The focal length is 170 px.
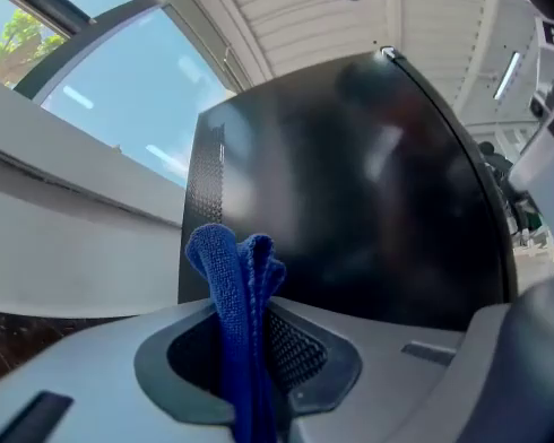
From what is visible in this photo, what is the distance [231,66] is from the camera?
4.711 ft

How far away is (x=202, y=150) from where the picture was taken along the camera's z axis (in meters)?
0.242

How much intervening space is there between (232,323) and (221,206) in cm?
15.6

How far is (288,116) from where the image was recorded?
0.207 m

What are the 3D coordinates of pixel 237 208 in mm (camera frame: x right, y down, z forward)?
(-46, -16, 199)

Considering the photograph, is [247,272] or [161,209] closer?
[247,272]

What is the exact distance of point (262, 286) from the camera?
0.090 metres

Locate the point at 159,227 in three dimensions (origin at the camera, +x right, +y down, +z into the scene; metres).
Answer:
(-0.249, 0.016, 0.314)

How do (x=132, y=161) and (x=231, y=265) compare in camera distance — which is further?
(x=132, y=161)

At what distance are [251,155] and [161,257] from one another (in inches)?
11.23

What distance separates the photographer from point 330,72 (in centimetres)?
20.3

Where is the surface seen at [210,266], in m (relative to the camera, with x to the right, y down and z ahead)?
(-0.033, 0.024, 0.082)

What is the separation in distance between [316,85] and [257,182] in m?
0.169

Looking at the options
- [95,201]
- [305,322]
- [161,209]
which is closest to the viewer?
[305,322]

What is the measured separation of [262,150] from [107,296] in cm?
33.3

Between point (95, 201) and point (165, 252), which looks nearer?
point (95, 201)

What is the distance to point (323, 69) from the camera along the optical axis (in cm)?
20.8

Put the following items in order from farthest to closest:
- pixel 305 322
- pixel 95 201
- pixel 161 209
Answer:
pixel 161 209, pixel 95 201, pixel 305 322

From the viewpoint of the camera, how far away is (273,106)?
0.220 meters

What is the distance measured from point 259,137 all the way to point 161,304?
365mm

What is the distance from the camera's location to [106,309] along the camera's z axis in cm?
17.5

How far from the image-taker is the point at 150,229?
29.0 centimetres

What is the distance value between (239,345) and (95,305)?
0.911 feet
